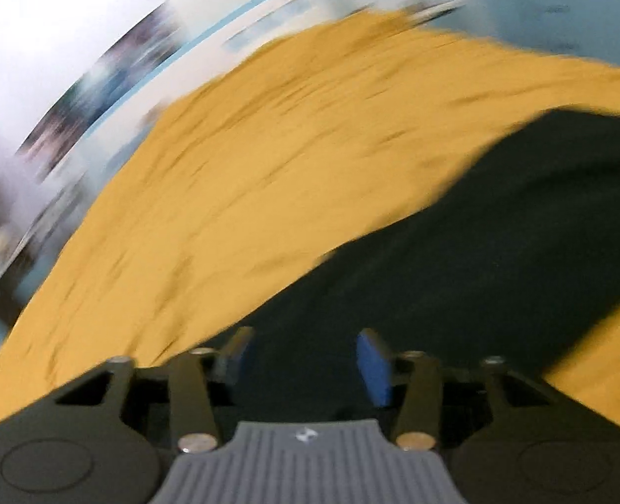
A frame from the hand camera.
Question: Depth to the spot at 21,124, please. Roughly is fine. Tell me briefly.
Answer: That's 1765 mm.

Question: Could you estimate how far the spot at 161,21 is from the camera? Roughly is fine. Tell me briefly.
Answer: Maybe 1611 mm.

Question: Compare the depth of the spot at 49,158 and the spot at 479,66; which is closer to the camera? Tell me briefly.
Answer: It's the spot at 479,66.

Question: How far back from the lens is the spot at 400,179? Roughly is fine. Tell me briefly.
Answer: Depth: 389 mm.

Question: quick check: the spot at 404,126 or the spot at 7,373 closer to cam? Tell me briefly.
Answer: The spot at 404,126 is the nearer one.

